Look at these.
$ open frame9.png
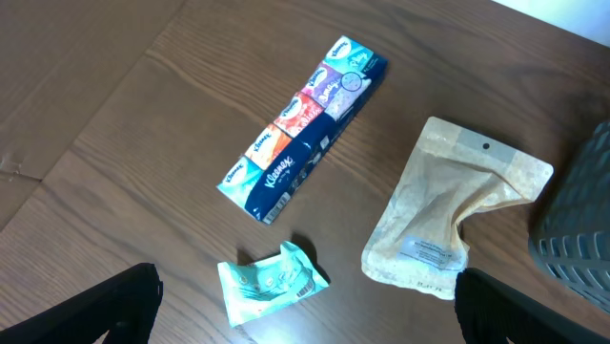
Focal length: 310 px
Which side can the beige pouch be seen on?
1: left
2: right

2

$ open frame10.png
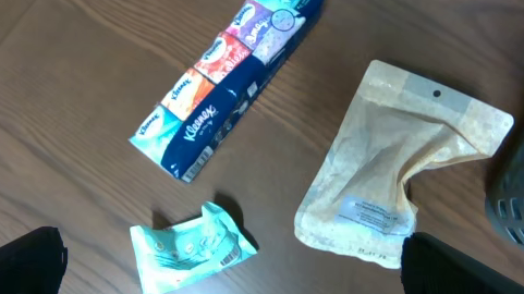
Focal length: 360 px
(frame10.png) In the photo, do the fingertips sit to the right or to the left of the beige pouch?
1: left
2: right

1

